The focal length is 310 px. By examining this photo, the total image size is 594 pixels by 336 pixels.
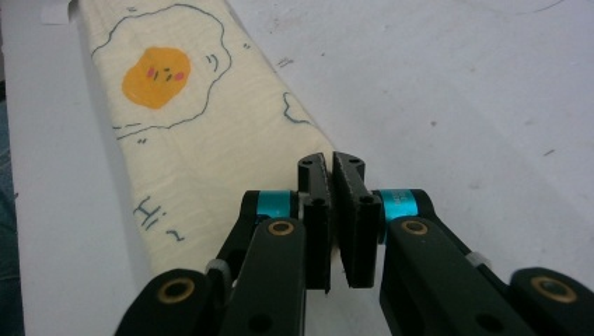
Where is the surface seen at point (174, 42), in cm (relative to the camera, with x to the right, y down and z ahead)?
(-6.9, -7.1, 17.2)

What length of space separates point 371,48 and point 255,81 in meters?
0.063

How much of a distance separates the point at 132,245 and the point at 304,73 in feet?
0.385

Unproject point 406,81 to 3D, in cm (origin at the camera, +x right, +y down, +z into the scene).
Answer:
(5.3, -4.1, 14.6)

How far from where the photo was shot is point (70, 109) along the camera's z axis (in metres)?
0.182

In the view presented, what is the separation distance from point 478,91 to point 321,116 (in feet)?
0.236

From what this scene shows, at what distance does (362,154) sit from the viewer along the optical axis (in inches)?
5.29

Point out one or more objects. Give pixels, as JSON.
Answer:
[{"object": "egg drawing", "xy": [157, 77]}]

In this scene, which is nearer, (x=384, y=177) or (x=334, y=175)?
(x=334, y=175)

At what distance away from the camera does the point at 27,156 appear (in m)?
0.173

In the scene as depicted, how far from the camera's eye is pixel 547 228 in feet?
0.358

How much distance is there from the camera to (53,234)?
0.147 meters

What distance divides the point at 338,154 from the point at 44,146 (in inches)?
6.88

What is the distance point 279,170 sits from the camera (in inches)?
4.85

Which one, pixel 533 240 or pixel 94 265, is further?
pixel 94 265

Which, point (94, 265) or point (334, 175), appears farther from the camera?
point (94, 265)

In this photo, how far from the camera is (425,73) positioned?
5.77 inches

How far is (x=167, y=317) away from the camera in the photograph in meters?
0.049
